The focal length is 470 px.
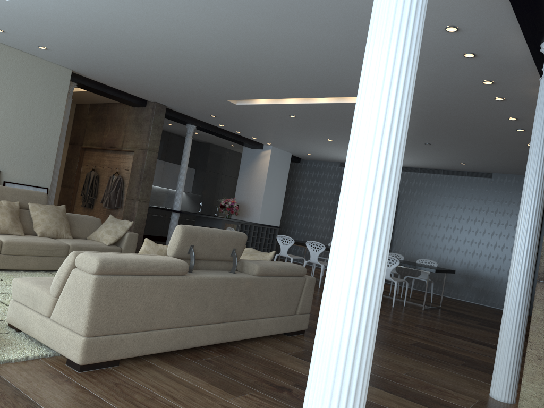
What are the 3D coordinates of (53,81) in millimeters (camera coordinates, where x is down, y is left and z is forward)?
(-1986, 3546, 7642)

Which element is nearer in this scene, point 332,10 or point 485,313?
point 332,10

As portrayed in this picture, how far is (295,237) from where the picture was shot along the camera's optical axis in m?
13.8

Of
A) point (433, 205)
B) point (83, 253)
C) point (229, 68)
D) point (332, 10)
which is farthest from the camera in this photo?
point (433, 205)

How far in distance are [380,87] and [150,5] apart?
399cm

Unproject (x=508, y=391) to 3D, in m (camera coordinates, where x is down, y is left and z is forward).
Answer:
(1.46, -1.84, 3.67)

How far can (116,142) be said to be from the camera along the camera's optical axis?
9.90 m

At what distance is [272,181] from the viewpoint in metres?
12.6

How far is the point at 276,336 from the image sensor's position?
4515 millimetres

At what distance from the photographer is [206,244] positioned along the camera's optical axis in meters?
3.77

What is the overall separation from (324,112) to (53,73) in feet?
14.6

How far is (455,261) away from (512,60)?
7.29 metres

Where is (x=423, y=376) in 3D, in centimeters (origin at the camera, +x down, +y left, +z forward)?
(146, -128, 399)

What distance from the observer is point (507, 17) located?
3752mm

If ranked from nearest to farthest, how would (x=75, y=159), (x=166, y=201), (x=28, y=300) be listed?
(x=28, y=300) → (x=75, y=159) → (x=166, y=201)

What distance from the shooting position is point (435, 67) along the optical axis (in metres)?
5.05

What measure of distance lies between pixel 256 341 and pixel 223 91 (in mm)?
4605

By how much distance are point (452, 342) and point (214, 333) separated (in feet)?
11.1

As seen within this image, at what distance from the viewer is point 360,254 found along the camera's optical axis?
135 centimetres

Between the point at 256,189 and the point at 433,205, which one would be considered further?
the point at 256,189

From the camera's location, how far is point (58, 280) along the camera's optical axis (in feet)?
9.93

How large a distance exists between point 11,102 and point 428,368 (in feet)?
22.4

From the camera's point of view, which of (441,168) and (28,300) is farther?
(441,168)
